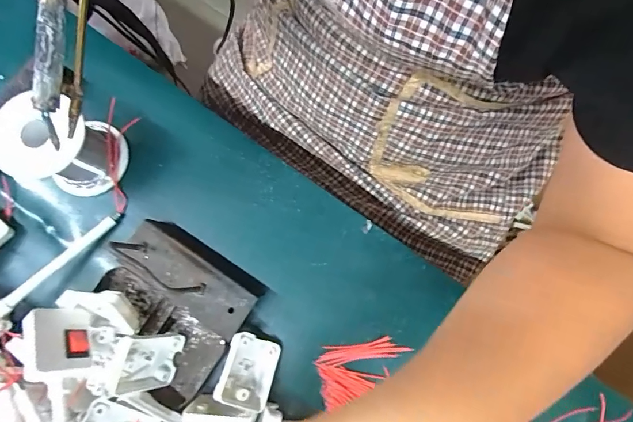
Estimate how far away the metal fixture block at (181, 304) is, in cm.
30.5
